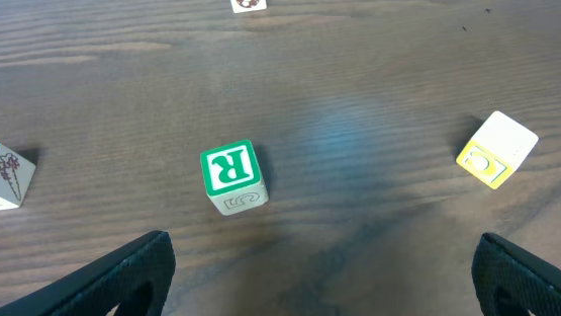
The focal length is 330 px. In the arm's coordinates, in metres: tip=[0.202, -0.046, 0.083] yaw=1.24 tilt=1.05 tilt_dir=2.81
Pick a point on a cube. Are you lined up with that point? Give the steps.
Cube: at (16, 169)
Going straight down, the gripper lands at: (318, 298)
Offset right in the image ≈ -0.191 m
Offset up in the image ≈ 0.070 m
Image right, in the arm's axes = (cos(yaw), sin(yaw)) = (cos(1.24), sin(1.24)) = (0.325, 0.946)
Image up, in the arm's axes = (-sin(yaw), cos(yaw)) = (-0.946, 0.325)
Move = offset right * image right + offset up * image up = -0.191 * (0.325, 0.946) + 0.070 * (-0.946, 0.325) = (-0.128, -0.158) m
New position = tip + move = (0.202, -0.046) + (-0.128, -0.158) = (0.074, -0.204) m
Length of the move = sqrt((-0.128)^2 + (-0.158)^2) = 0.203 m
Lined up (within 0.02 m)? 0.203 >= 0.02, so no
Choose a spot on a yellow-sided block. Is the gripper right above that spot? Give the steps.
Yellow-sided block: at (485, 165)
Going straight down, the gripper lands at: (318, 298)
Offset right in the image ≈ 0.100 m
Offset up in the image ≈ 0.071 m
Image right, in the arm's axes = (cos(yaw), sin(yaw)) = (cos(1.24), sin(1.24)) = (0.325, 0.946)
Image up, in the arm's axes = (-sin(yaw), cos(yaw)) = (-0.946, 0.325)
Move = offset right * image right + offset up * image up = 0.100 * (0.325, 0.946) + 0.071 * (-0.946, 0.325) = (-0.035, 0.118) m
New position = tip + move = (0.202, -0.046) + (-0.035, 0.118) = (0.167, 0.072) m
Length of the move = sqrt((-0.035)^2 + 0.118^2) = 0.123 m
Lined up (within 0.02 m)? 0.123 >= 0.02, so no
